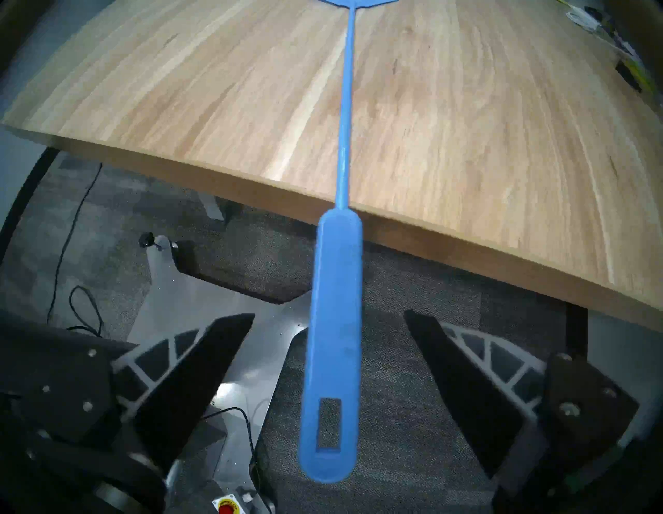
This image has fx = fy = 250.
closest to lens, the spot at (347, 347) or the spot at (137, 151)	The spot at (347, 347)
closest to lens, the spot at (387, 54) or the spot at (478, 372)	The spot at (478, 372)
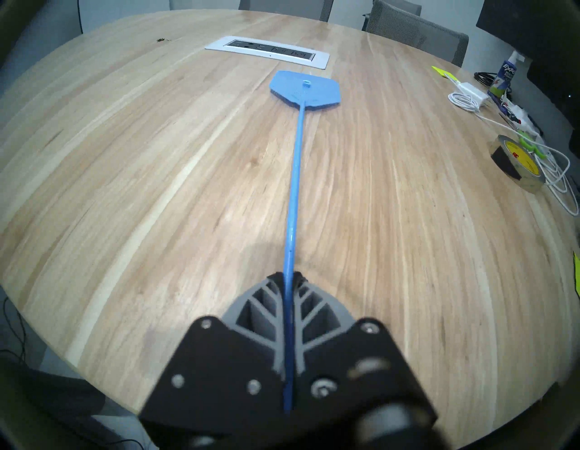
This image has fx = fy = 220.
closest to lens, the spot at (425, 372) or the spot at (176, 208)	The spot at (425, 372)
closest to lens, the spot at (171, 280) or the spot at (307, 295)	The spot at (307, 295)
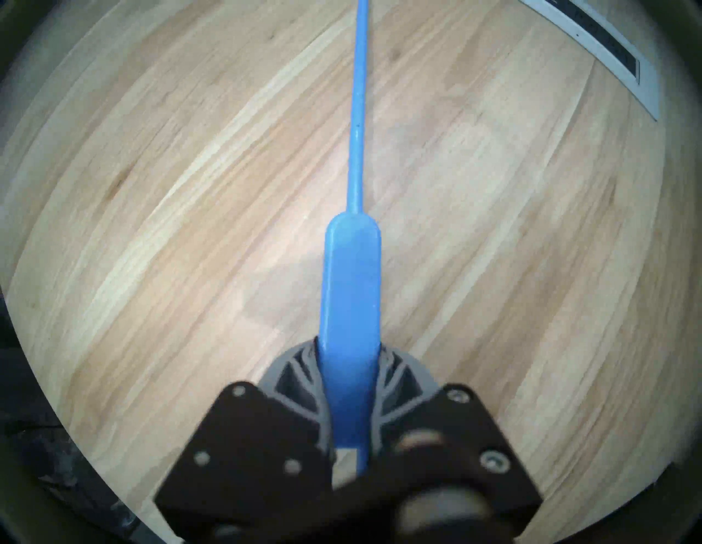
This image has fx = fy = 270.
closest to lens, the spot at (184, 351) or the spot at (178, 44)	The spot at (184, 351)
